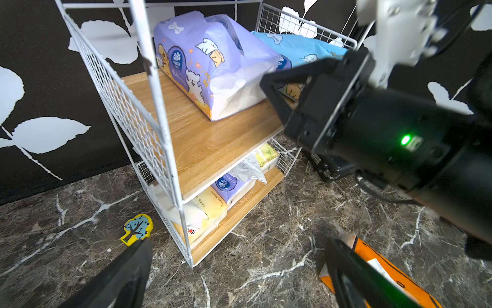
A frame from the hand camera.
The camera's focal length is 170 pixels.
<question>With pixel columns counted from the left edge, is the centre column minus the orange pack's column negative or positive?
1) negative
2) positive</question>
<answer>1</answer>
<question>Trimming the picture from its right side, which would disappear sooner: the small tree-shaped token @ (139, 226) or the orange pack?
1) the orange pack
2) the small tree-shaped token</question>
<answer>1</answer>
